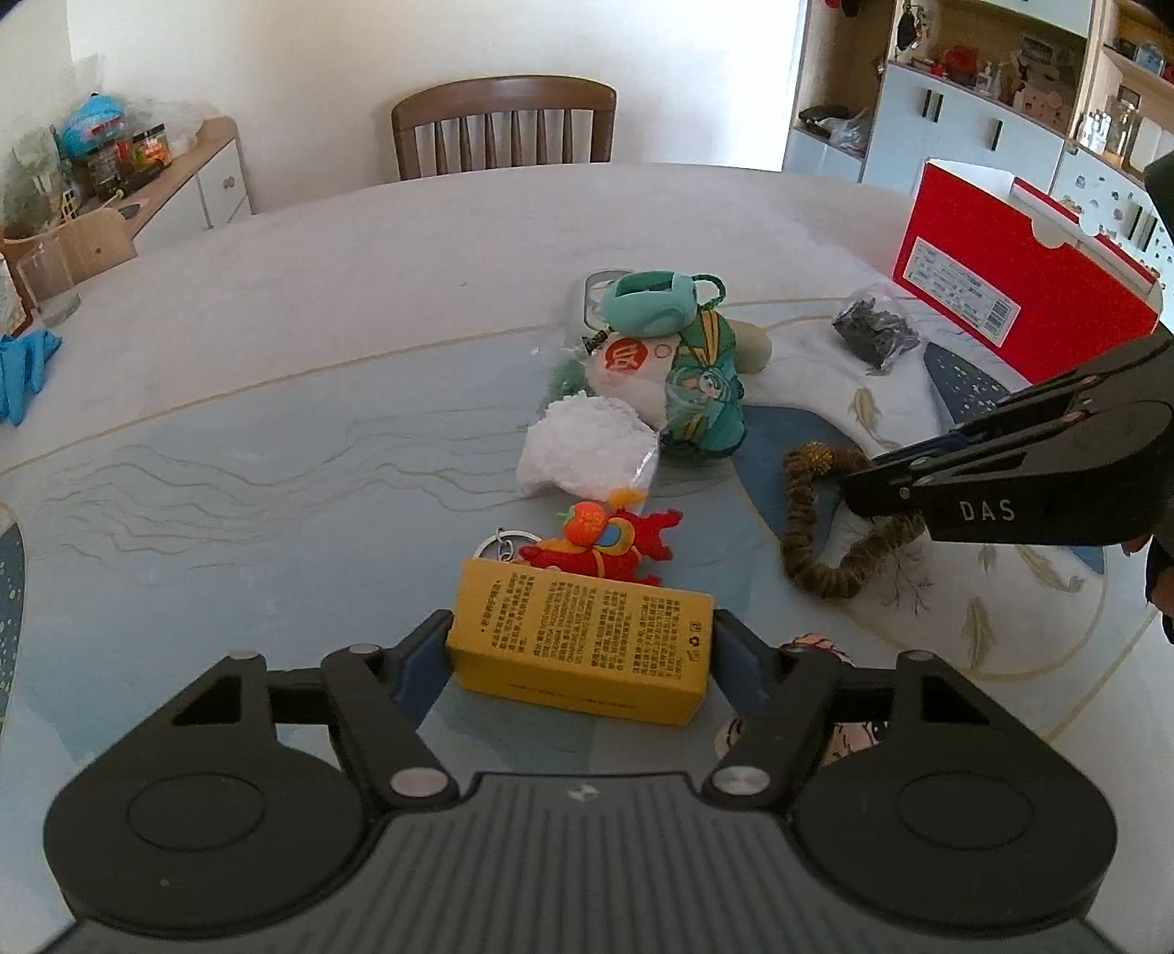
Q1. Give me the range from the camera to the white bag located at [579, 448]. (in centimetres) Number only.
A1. 19.8

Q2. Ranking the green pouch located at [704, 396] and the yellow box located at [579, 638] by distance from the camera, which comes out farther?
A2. green pouch

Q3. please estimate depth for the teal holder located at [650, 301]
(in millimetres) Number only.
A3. 202

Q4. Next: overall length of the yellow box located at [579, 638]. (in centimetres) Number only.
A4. 6.6

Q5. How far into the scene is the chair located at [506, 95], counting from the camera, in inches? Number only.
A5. 34.3

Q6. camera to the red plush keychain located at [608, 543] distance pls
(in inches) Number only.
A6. 7.0

